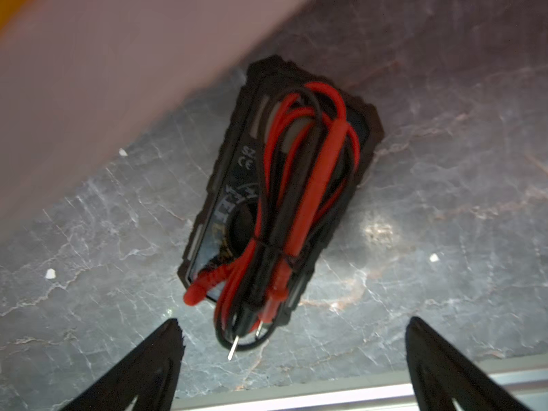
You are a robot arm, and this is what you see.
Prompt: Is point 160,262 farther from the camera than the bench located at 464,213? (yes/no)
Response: yes

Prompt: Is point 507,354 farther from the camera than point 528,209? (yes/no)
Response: yes

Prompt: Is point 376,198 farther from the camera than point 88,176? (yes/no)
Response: no

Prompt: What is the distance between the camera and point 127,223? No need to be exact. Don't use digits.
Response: fifteen centimetres

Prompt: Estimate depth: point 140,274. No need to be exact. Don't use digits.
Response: sixteen centimetres

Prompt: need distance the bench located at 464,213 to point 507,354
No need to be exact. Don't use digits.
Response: ten centimetres

